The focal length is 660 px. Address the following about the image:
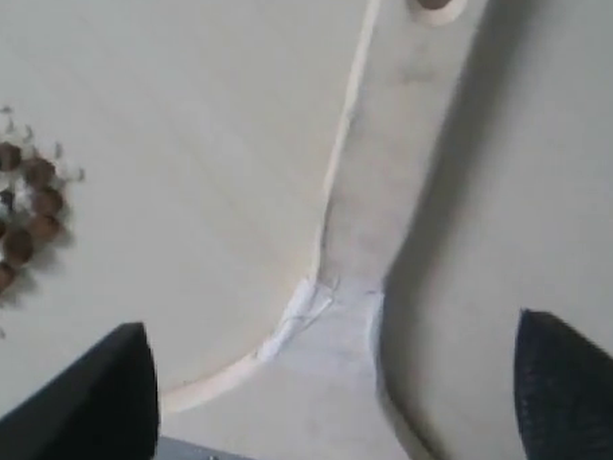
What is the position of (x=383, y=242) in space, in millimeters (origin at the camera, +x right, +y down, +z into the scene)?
(20, 3, 174)

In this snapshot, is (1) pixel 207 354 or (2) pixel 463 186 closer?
(2) pixel 463 186

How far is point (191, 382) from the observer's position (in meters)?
0.211

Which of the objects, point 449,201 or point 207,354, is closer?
point 449,201

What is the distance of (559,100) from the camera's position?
0.160 m

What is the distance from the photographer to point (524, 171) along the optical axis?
16.9cm

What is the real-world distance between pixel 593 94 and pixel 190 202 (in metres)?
0.108

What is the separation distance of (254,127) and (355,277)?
49 millimetres

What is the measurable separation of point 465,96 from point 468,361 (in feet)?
0.265

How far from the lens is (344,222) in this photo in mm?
174

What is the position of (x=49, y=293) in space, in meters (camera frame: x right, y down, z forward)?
(-0.076, 0.019, 0.202)

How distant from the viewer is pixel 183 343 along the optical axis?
20.5 centimetres

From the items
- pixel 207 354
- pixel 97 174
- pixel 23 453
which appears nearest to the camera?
pixel 23 453

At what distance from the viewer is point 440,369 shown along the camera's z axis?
200mm

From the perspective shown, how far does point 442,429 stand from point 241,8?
139mm

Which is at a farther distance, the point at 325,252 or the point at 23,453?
the point at 325,252

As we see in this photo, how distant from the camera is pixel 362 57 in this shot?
0.157 meters

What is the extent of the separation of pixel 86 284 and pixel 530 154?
0.428 feet

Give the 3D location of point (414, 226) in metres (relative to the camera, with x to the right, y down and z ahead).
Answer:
(0.029, -0.001, 0.178)

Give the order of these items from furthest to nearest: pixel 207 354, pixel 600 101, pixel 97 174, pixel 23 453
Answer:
pixel 207 354 > pixel 97 174 > pixel 600 101 > pixel 23 453

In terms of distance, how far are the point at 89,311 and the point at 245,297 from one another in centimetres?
4.8

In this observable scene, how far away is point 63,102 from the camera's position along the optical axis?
175 millimetres

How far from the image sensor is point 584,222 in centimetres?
17.3
